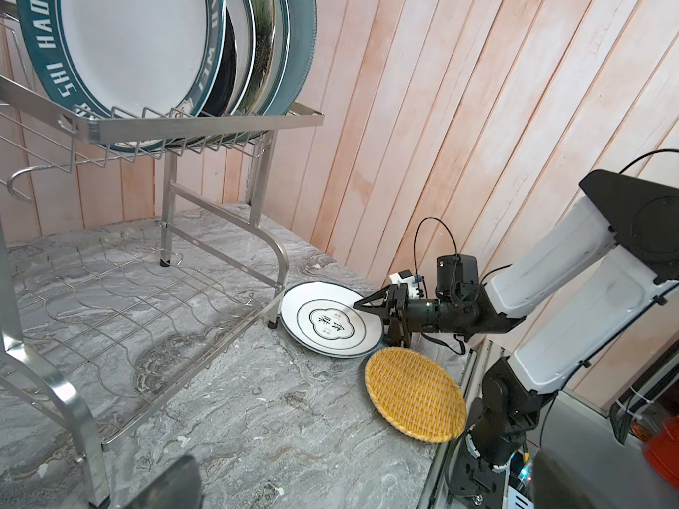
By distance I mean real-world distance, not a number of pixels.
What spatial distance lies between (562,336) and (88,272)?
2.257 ft

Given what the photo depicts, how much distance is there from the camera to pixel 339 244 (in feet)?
3.03

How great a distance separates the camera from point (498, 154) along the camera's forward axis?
2.240ft

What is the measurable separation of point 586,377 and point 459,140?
552 mm

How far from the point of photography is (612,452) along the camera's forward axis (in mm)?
563

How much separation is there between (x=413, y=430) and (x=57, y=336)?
0.49 m

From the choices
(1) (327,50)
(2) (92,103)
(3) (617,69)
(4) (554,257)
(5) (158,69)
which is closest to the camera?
(5) (158,69)

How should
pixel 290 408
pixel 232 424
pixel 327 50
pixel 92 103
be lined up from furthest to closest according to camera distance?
pixel 327 50, pixel 290 408, pixel 232 424, pixel 92 103

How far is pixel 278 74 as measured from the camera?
35.0cm

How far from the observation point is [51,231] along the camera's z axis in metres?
0.64

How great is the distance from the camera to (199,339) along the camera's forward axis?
513 millimetres

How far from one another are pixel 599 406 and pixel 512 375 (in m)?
0.45

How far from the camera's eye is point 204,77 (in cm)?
27.6

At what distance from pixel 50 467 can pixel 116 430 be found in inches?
2.24

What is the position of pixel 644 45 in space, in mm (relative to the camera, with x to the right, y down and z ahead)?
(507, -322, 538)

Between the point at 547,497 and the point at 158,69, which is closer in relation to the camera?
the point at 547,497

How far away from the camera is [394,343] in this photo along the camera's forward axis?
24.15 inches

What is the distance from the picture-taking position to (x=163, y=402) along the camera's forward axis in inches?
15.95

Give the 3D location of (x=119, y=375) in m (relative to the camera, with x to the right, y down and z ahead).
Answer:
(-0.273, 0.143, 0.431)

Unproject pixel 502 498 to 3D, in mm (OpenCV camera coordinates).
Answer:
(225, 313, 420)

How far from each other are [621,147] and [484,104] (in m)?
0.26

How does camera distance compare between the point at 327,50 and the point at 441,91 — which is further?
the point at 327,50
